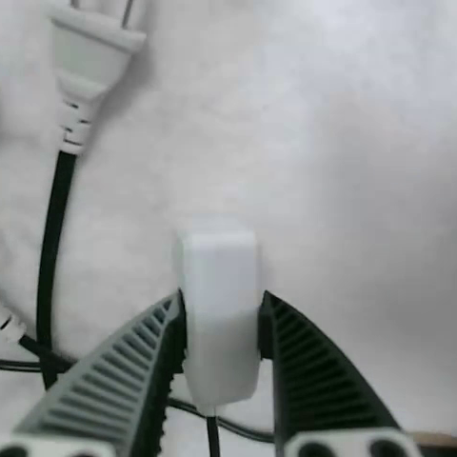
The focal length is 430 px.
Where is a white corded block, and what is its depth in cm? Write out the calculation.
Position in the image: (215, 249)
Edge pixels: (187, 319), (257, 313)
Size in the image = sqrt((257 - 187)^2 + (319 - 313)^2) = 70 px
True size ≈ 1.9 cm
Depth = focal length * true size / size in the image = 430 * 1.9 / 70 = 11.7 cm
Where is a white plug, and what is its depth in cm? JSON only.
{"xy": [94, 48], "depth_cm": 10.8}
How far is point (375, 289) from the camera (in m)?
0.143
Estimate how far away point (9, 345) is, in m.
0.155
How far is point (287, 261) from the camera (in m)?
0.138
